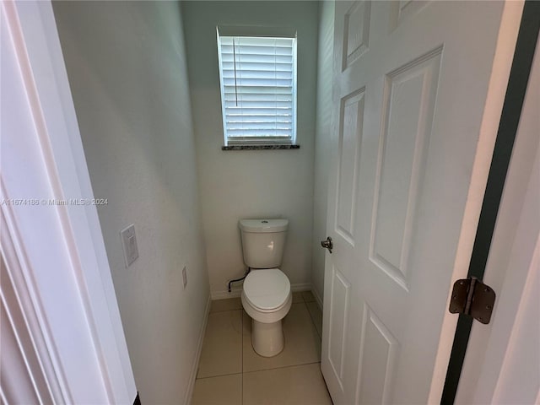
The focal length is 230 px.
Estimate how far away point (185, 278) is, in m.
1.31
